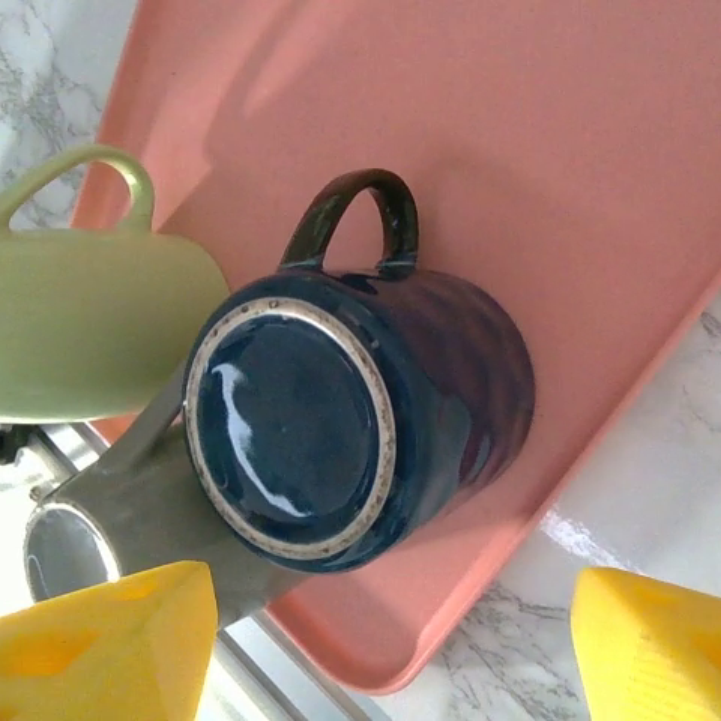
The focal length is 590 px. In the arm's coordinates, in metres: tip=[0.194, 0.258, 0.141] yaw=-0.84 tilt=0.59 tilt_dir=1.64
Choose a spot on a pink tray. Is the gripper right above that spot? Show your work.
Pink tray: at (595, 153)
Going straight down, the gripper lands at: (568, 444)
Offset right in the picture ~ 0.008 m
Offset up in the picture ~ 0.097 m
Picture right, in the arm's axes = (cos(yaw), sin(yaw)) = (cos(-0.84), sin(-0.84)) = (0.667, -0.745)
Picture up, in the arm's axes = (-sin(yaw), cos(yaw)) = (0.745, 0.667)
Move = offset right * picture right + offset up * picture up = 0.008 * (0.667, -0.745) + 0.097 * (0.745, 0.667) = (0.078, 0.059) m
New position = tip + move = (0.194, 0.258) + (0.078, 0.059) = (0.272, 0.317) m
Length of the move = sqrt(0.078**2 + 0.059**2) = 0.098 m
Lined up (within 0.02 m)? 0.098 >= 0.02, so no
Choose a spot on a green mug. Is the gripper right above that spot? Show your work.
Green mug: at (38, 326)
Going straight down, the gripper lands at: (568, 444)
Offset right in the picture ~ -0.161 m
Offset up in the picture ~ 0.042 m
Picture right, in the arm's axes = (cos(yaw), sin(yaw)) = (cos(-0.84), sin(-0.84)) = (0.667, -0.745)
Picture up, in the arm's axes = (-sin(yaw), cos(yaw)) = (0.745, 0.667)
Move = offset right * picture right + offset up * picture up = -0.161 * (0.667, -0.745) + 0.042 * (0.745, 0.667) = (-0.076, 0.148) m
New position = tip + move = (0.194, 0.258) + (-0.076, 0.148) = (0.118, 0.406) m
Length of the move = sqrt((-0.076)**2 + 0.148**2) = 0.166 m
Lined up (within 0.02 m)? 0.166 >= 0.02, so no
